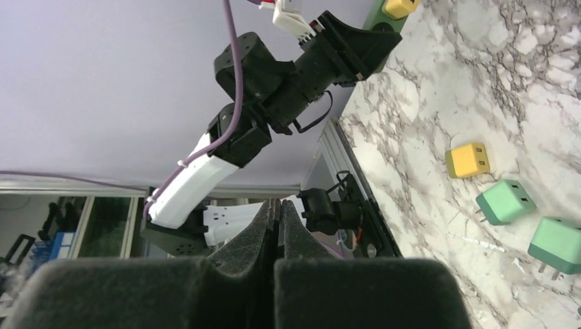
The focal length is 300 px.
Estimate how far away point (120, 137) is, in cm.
72.6
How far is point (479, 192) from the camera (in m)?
0.404
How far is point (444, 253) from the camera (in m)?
0.453
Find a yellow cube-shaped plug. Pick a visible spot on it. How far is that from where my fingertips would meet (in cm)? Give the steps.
Where the fingertips would meet: pixel (281, 204), depth ≈ 14.9 cm
Yellow cube-shaped plug: pixel (466, 159), depth ≈ 39.6 cm
Forward = object depth - fingertip depth = 39.6 - 14.9 = 24.7 cm
Right of the fingertips ≈ 24.0 cm
Down from the fingertips ≈ -2.8 cm
Total distance = √(forward² + right² + down²) = √(24.7² + 24.0² + (-2.8)²) = 34.6 cm
